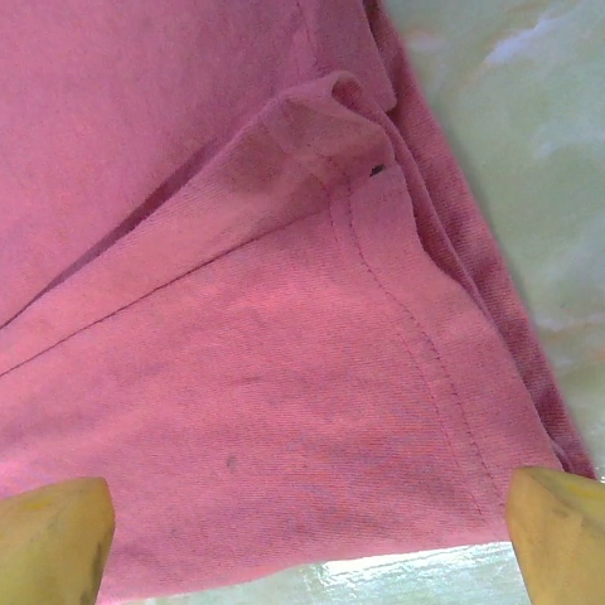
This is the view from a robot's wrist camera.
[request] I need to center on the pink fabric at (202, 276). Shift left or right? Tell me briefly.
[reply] Left for the pink fabric.
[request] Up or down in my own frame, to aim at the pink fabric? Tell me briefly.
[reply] Up.
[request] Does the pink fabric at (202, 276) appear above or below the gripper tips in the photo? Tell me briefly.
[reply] The pink fabric at (202, 276) appears above the gripper tips in the photo.
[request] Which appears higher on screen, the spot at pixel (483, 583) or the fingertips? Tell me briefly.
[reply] The fingertips are higher in the photo.
